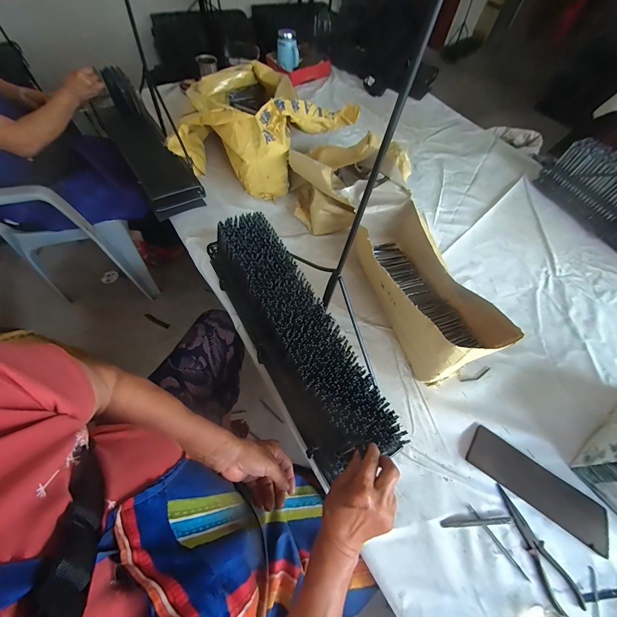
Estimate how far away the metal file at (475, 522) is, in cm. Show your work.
Endpoints: (439, 522), (512, 520)
Physical size ≈ 13.4 cm
Apparent size = sqrt((512 - 439)^2 + (522 - 520)^2) = 73 px
Focal length ≈ 280 px
Distance = focal length * physical size / apparent size = 280 * 13.4 / 73 = 51.4 cm
